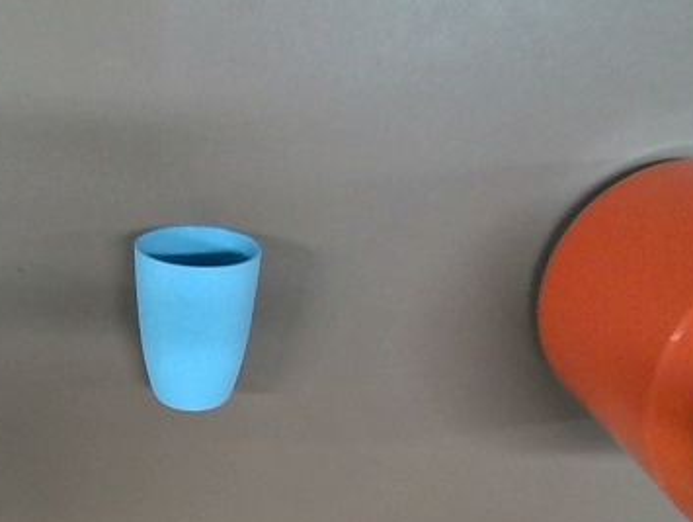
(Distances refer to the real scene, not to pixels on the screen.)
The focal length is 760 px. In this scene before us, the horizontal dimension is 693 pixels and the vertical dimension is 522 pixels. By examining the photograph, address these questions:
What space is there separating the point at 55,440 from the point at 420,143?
1.103ft

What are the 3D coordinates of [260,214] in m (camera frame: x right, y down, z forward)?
(-0.057, -0.031, 0.502)

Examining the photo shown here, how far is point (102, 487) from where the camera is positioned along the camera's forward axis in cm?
54.8

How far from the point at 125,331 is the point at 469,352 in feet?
0.80

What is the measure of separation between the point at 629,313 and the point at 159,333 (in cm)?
26.8

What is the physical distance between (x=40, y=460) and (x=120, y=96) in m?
0.28

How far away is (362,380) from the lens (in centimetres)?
54.2

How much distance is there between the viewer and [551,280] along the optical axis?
1.663 feet

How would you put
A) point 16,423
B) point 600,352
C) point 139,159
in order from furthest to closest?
point 16,423
point 139,159
point 600,352

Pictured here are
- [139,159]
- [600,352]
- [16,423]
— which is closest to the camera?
[600,352]

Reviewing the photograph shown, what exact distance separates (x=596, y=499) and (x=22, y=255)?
46.0 centimetres

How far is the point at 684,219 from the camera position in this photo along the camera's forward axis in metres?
0.42

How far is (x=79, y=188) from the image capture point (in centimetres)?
48.6

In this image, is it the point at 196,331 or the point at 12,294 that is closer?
the point at 196,331

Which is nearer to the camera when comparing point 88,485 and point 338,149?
point 338,149

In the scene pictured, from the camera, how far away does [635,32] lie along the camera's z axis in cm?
49.4

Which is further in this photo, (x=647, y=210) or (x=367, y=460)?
(x=367, y=460)

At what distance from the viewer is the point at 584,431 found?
0.57 metres

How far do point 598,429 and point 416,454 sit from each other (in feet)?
0.44

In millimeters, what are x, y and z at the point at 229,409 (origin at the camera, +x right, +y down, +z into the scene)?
(-85, 108, 539)

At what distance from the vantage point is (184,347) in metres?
0.46

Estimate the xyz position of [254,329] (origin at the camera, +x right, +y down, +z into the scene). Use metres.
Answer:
(-0.064, 0.048, 0.524)

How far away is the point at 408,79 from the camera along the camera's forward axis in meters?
0.49
